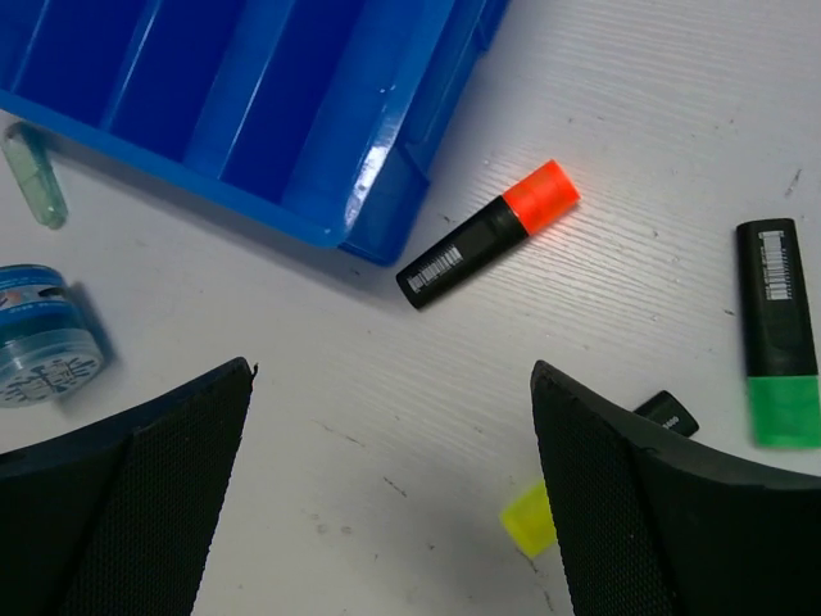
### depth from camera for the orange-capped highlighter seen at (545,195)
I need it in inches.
10

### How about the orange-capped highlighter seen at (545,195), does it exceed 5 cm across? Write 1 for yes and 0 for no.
0

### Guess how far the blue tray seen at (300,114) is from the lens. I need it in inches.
12

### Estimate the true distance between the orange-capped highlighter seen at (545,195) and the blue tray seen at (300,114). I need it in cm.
15

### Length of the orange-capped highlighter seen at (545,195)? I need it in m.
0.10

